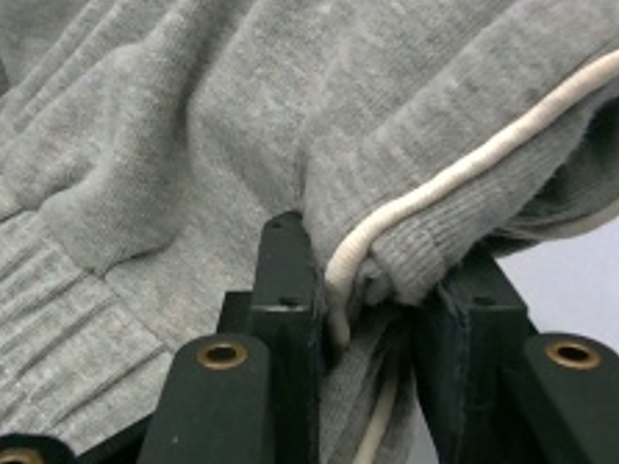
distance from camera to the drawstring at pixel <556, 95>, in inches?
2.8 inches
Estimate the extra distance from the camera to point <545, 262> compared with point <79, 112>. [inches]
3.0 inches
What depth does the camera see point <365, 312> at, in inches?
3.5 inches
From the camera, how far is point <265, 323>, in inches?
2.8 inches
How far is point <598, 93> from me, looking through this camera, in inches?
2.8 inches
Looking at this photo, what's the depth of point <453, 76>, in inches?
3.1 inches
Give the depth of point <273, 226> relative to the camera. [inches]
3.8 inches
